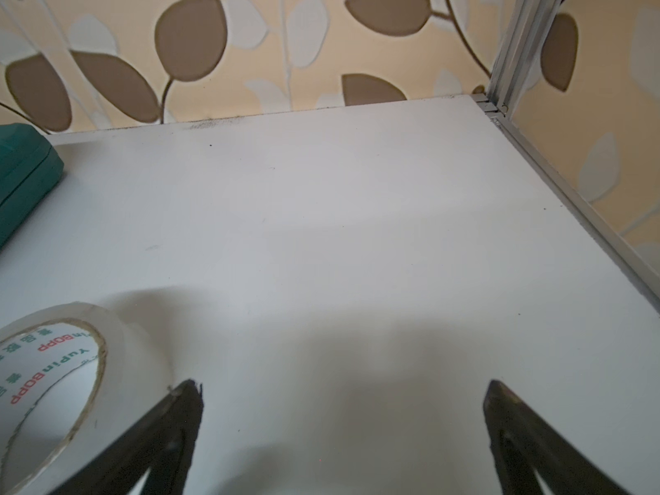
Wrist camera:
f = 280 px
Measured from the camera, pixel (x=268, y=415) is 16 cm away.
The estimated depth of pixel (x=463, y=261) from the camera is 22 cm.
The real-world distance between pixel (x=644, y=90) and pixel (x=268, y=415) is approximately 36 cm.
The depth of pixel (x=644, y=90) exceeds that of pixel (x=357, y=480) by 7 cm.
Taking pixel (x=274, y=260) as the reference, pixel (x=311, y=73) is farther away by 16 cm.
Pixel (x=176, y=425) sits 9 cm from the camera.
